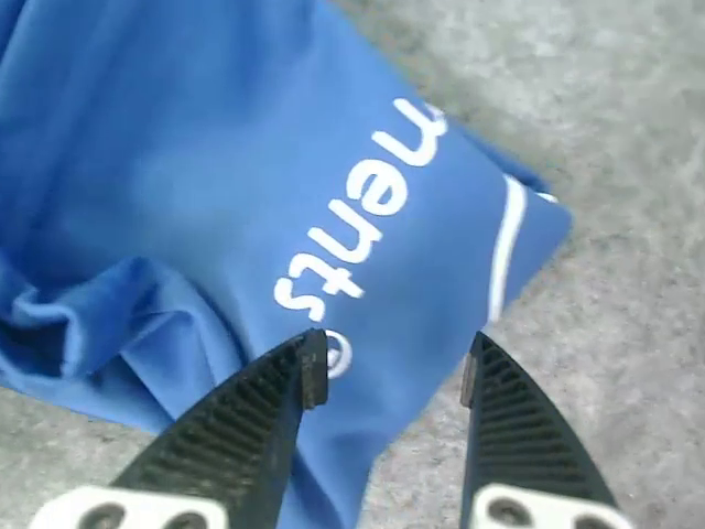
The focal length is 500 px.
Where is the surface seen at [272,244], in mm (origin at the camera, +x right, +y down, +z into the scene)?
(-26, -6, 141)

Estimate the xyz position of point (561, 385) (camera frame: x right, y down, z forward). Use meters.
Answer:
(0.068, 0.041, 0.172)

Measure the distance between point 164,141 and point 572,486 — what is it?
12.4 centimetres

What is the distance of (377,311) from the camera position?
0.143m

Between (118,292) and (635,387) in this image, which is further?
(635,387)

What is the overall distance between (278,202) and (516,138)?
7.0 cm

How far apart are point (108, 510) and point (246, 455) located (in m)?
0.023

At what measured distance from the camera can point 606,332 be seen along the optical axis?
16.4cm

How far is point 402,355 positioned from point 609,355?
0.075 metres

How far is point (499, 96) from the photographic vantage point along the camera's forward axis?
0.451 ft

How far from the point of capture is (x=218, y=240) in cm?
14.5

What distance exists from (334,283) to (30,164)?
8.8cm

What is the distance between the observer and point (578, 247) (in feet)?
0.503

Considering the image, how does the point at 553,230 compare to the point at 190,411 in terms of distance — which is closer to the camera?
the point at 190,411

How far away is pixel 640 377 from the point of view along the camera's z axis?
17.1cm

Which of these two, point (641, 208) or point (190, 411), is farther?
point (641, 208)

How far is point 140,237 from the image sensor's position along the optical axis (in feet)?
0.473

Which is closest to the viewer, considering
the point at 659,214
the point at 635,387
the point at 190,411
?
the point at 190,411

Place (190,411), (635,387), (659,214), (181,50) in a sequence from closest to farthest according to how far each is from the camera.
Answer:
(190,411) < (181,50) < (659,214) < (635,387)

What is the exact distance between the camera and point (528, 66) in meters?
0.135

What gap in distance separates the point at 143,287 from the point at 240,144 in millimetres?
51

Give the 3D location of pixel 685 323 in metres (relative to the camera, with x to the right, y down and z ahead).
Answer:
(0.106, 0.019, 0.163)

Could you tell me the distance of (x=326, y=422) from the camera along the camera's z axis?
0.146m
